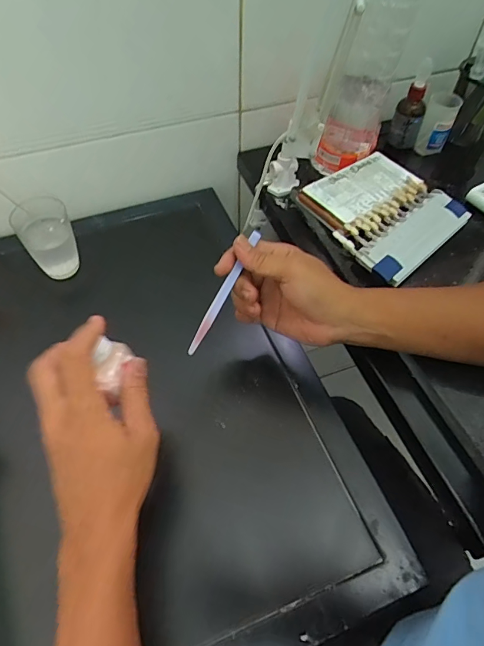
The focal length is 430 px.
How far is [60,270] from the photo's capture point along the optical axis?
588 millimetres

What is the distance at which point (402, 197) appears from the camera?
1.836ft

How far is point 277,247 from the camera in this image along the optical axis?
0.443 meters

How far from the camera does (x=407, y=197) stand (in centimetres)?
56.0

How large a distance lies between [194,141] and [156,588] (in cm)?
58.6

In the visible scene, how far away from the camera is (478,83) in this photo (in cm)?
64.0

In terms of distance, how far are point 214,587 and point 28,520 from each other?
22.1 centimetres

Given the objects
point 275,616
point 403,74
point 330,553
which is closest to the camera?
point 275,616

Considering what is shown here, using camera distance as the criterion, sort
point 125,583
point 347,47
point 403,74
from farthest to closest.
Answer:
point 403,74, point 347,47, point 125,583

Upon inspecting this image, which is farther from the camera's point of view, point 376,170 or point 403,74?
point 403,74

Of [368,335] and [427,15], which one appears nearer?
[368,335]

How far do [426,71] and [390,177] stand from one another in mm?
258

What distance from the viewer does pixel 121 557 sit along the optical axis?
1.011 feet

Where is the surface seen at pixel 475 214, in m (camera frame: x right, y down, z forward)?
(0.306, -0.142, 0.568)

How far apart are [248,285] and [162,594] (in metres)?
0.348

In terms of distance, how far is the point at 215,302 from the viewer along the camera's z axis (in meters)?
0.417

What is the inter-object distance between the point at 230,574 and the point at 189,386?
28.5 cm

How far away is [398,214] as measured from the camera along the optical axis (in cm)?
54.8

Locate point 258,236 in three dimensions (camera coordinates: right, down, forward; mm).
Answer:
(17, -89, 444)

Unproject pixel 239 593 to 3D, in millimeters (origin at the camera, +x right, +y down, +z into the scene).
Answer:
(-2, 297, 475)

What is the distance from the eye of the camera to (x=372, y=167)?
0.604 metres

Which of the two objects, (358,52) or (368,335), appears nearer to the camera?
(368,335)

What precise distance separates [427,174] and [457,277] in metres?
0.320
